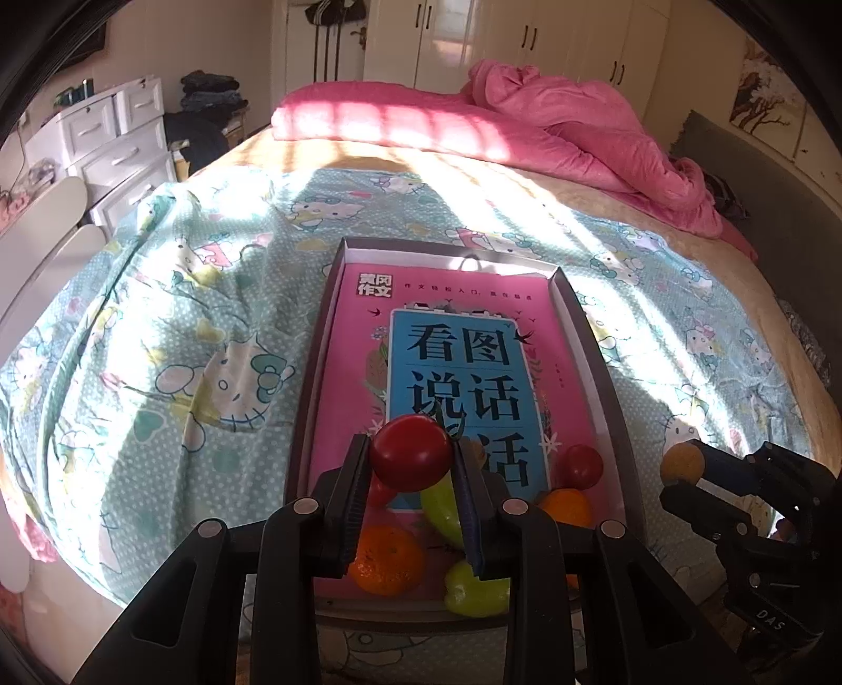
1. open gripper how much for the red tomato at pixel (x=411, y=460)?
around 0.028 m
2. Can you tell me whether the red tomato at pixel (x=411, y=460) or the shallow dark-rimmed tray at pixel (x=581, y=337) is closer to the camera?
the red tomato
